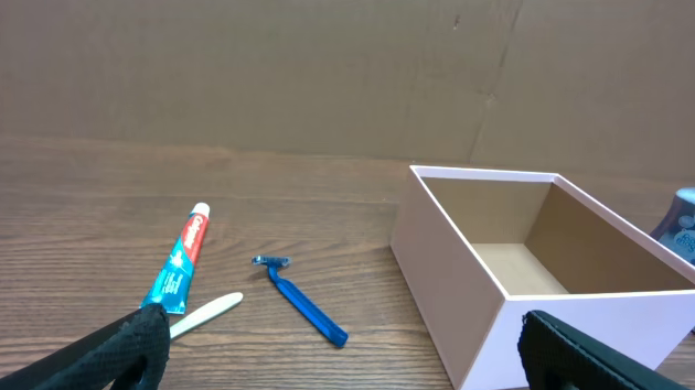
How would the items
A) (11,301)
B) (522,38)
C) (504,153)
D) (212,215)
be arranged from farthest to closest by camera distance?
(504,153) → (522,38) → (212,215) → (11,301)

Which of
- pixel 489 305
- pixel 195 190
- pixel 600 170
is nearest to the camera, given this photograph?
pixel 489 305

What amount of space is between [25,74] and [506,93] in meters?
0.735

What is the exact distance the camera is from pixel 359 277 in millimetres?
363

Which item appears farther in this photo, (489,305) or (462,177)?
(462,177)

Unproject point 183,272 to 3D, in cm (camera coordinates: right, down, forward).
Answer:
(-14.5, 6.9, 31.5)

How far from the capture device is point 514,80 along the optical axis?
61.2 cm

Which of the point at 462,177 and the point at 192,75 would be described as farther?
the point at 192,75

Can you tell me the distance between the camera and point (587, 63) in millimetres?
614

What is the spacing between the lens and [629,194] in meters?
0.654

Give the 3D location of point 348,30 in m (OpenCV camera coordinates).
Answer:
(0.001, -0.243, 0.528)

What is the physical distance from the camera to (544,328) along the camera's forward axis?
0.085m

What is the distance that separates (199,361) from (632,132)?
2.777 feet

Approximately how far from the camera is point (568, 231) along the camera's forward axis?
38.4 cm

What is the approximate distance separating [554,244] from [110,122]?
63.4 cm

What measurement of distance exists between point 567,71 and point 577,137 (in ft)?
0.472

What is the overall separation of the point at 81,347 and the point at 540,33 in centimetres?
68.8

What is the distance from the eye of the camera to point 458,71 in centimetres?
58.7

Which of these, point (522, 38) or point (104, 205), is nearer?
point (104, 205)

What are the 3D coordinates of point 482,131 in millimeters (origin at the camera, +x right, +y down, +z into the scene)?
(247, -116, 654)

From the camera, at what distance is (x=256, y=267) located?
354mm

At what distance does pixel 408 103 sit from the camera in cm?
60.2

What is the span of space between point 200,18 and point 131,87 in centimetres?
14.6
